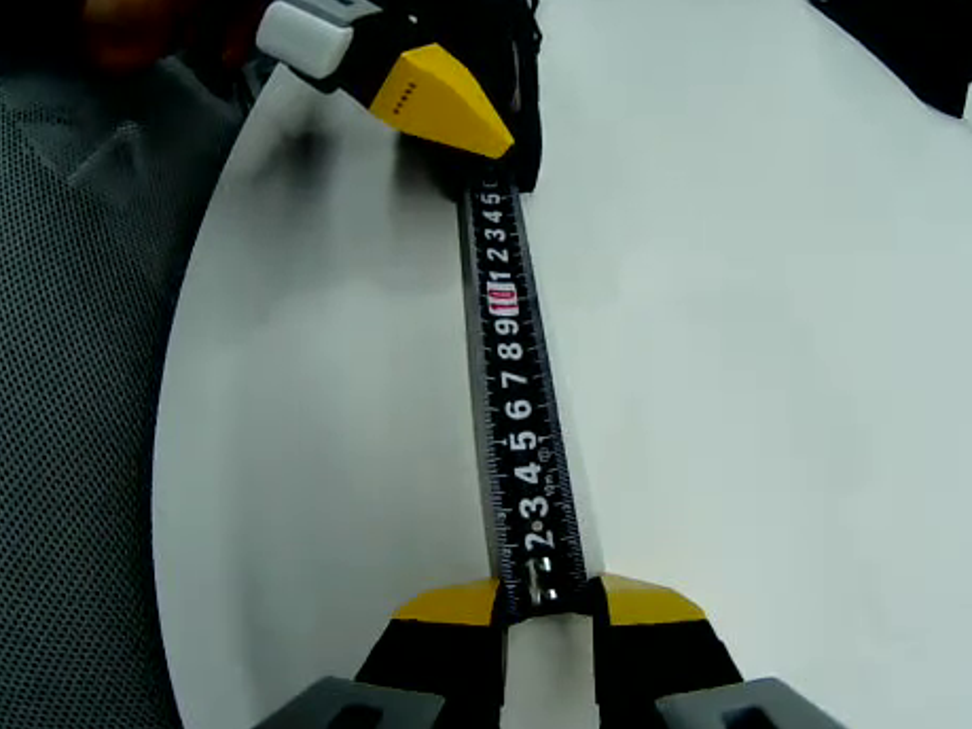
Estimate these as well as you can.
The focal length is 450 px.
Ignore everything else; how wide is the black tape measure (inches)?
around 0.9 inches

